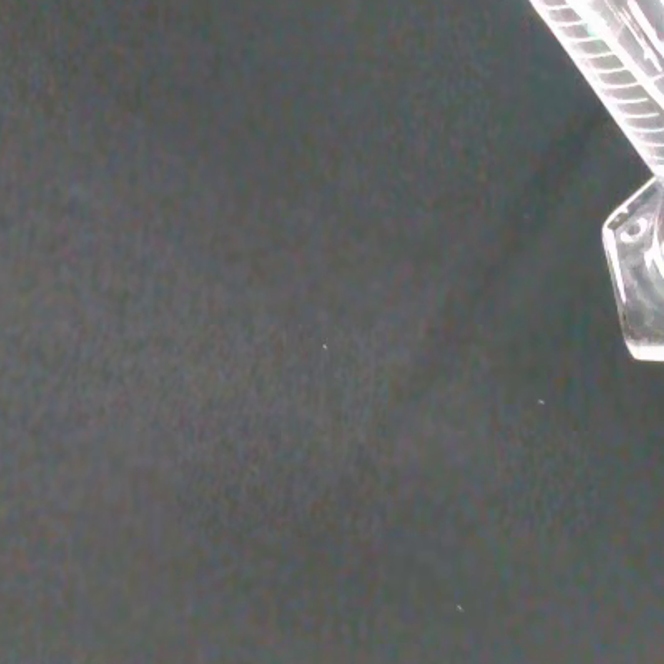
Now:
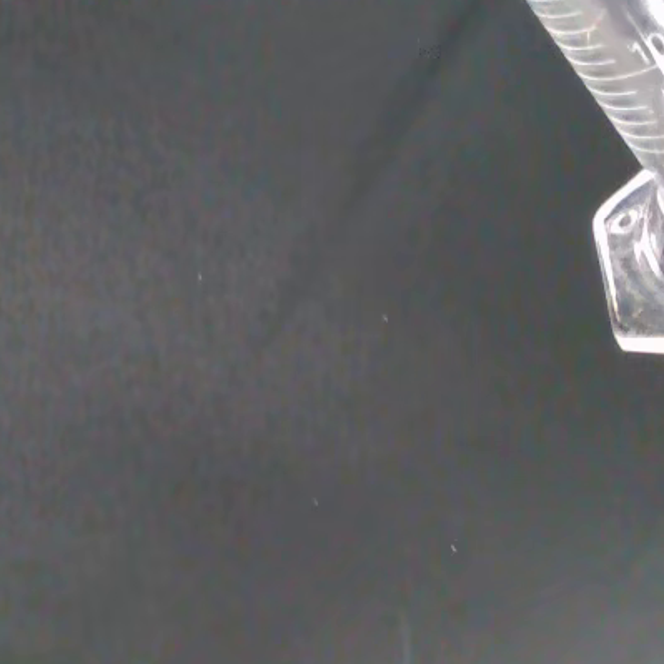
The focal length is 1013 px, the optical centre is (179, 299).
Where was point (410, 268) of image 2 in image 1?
[564, 346]
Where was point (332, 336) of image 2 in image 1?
[473, 419]
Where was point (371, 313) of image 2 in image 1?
[520, 395]
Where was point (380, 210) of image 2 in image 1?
[528, 279]
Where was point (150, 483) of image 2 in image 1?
[267, 571]
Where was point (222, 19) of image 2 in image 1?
[348, 71]
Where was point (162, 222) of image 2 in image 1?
[281, 285]
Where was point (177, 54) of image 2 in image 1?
[299, 107]
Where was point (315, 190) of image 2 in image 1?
[453, 255]
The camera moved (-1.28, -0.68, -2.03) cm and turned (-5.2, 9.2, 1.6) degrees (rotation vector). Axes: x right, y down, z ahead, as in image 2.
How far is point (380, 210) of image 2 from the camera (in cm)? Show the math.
Same point in image 1: (528, 279)
Lens distortion: small
Corrected for the turn = (528, 279) rotated by (5.2, -9.2, -1.6) degrees = (354, 182)
Disparity in y = 182 - 210 = -28 px
Pixels from centre = 182 - 299 = -117 px
Depth = (focal length * move down - pixels from centre * move ahead) / disparity = (1013 * (-0.68) - (-117) * (-2.03)) / (-28) = (-688.84 - 237.51) / (-28) = -926.35 / (-28) = 33.1 cm
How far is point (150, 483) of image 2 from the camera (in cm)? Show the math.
Same point in image 1: (267, 571)
Lens distortion: small
Corrected for the turn = (267, 571) rotated by (5.2, -9.2, -1.6) degrees = (110, 474)
Disparity in x = 110 - 150 = -40 px
Pixels from centre = 110 - 179 = -69 px
Depth = (focal length * move right - pixels from centre * move ahead) / disparity = (1013 * (-1.28) - (-69) * (-2.03)) / (-40) = (-1296.64 - 140.07) / (-40) = -1436.71 / (-40) = 35.9 cm
